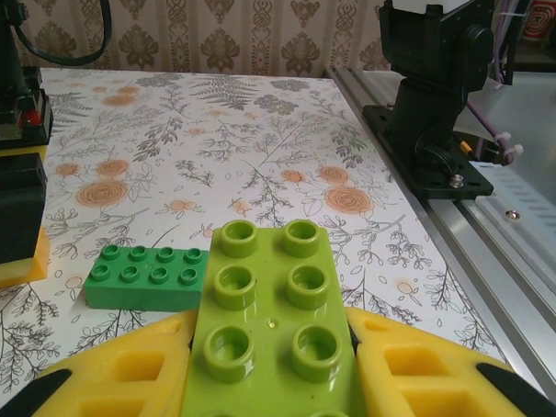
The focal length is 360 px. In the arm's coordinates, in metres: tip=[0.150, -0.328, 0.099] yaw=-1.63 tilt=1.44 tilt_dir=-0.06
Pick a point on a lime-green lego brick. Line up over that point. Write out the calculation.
Lime-green lego brick: at (273, 353)
Going straight down, the gripper lands at: (271, 328)
Offset right in the picture ≈ 0.000 m
Offset up in the picture ≈ -0.019 m
Picture right, in the arm's axes = (cos(yaw), sin(yaw)) = (cos(-1.63), sin(-1.63)) = (-0.059, -0.998)
Picture up, in the arm's axes = (-sin(yaw), cos(yaw)) = (0.998, -0.059)
Move = offset right × picture right + offset up × picture up = 0.000 × (-0.059, -0.998) + (-0.019) × (0.998, -0.059) = (-0.019, 0.001) m
Target = tip + move = (0.150, -0.328) + (-0.019, 0.001) = (0.131, -0.327) m
Length of the move = √((-0.019)² + 0.001²) = 0.019 m
Lined up to begin with (within 0.02 m)? 0.019 < 0.02, so yes
